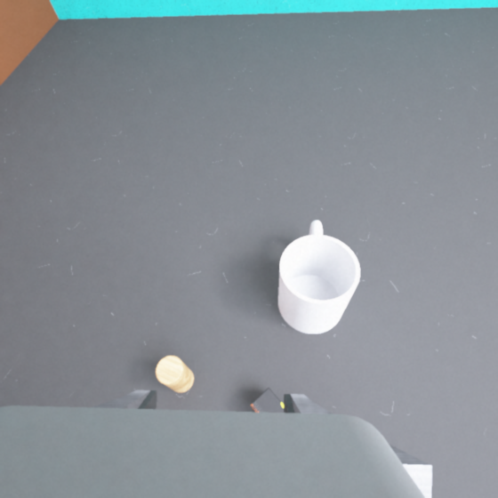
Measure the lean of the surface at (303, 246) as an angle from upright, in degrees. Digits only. 0
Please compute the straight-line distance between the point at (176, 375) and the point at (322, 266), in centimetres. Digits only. 17.7
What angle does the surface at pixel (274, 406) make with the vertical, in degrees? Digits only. 90
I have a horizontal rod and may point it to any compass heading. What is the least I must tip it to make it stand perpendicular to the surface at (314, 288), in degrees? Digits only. 90
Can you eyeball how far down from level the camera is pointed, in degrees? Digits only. 57
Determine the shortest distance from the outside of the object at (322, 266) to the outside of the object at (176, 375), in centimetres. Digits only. 10.7
